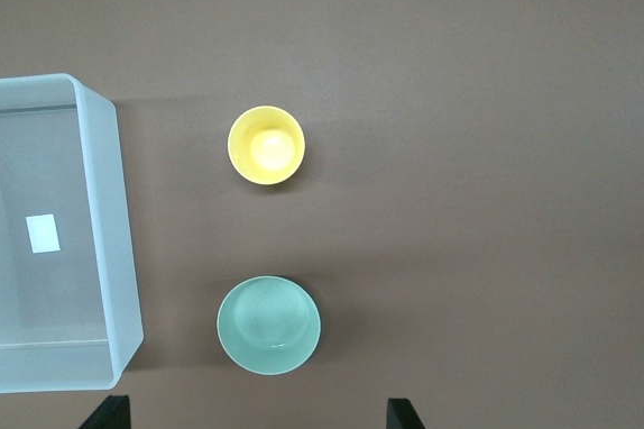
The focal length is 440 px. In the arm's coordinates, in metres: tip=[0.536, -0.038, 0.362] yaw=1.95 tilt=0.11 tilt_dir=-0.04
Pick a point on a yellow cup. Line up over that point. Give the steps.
Yellow cup: pixel (266, 140)
Going straight down, the gripper lands at: (293, 234)
Offset right in the image: about -0.030 m
Offset up in the image: about 0.112 m
Image right, in the arm's axes = (cos(yaw), sin(yaw)) = (cos(1.95), sin(1.95)) = (-0.370, 0.929)
Image up, in the arm's axes = (-sin(yaw), cos(yaw)) = (-0.929, -0.370)
Move = offset right * image right + offset up * image up = -0.030 * (-0.370, 0.929) + 0.112 * (-0.929, -0.370) = (-0.093, -0.069) m
New position = tip + move = (0.536, -0.038) + (-0.093, -0.069) = (0.443, -0.107) m
Length of the move = sqrt((-0.093)^2 + (-0.069)^2) = 0.116 m
Lined up before the move (within 0.02 m)? 0.116 >= 0.02, so no
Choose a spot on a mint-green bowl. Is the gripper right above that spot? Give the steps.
Mint-green bowl: pixel (268, 317)
Going straight down, the gripper lands at: (293, 234)
Offset right in the image: about -0.033 m
Offset up in the image: about -0.105 m
Image right, in the arm's axes = (cos(yaw), sin(yaw)) = (cos(1.95), sin(1.95)) = (-0.370, 0.929)
Image up, in the arm's axes = (-sin(yaw), cos(yaw)) = (-0.929, -0.370)
Move = offset right * image right + offset up * image up = -0.033 * (-0.370, 0.929) + (-0.105) * (-0.929, -0.370) = (0.110, 0.008) m
New position = tip + move = (0.536, -0.038) + (0.110, 0.008) = (0.646, -0.030) m
Length of the move = sqrt(0.110^2 + 0.008^2) = 0.110 m
Lined up (within 0.02 m)? 0.110 >= 0.02, so no
